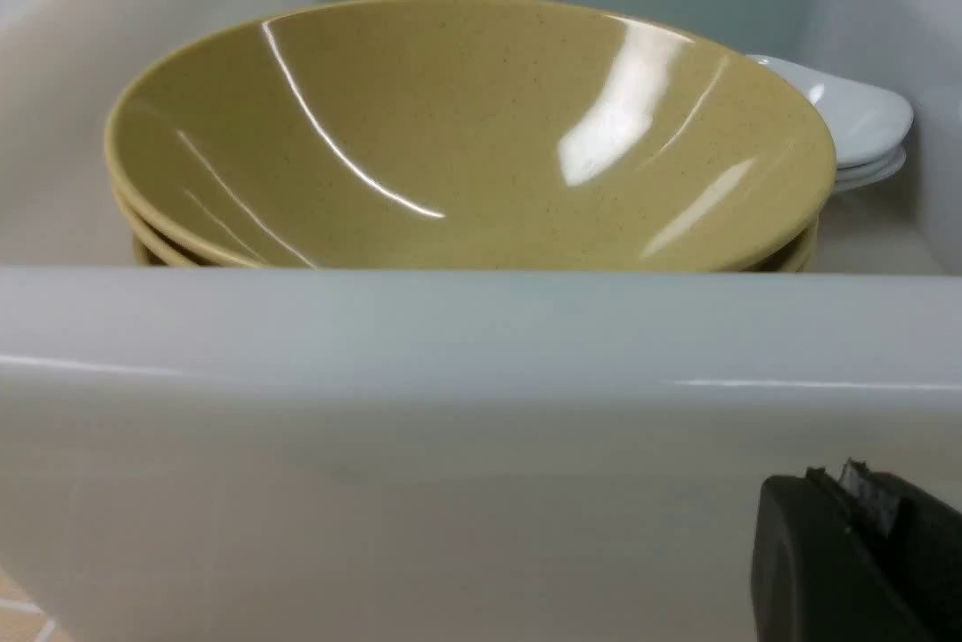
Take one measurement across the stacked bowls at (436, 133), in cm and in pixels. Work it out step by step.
Real size ≈ 22.1 cm
Endpoints: (105, 131), (830, 137)
Apparent size = √((830 − 105)² + (137 − 131)²) = 725 px
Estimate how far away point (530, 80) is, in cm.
34.2
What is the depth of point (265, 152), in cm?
29.8
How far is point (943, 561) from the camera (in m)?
0.09
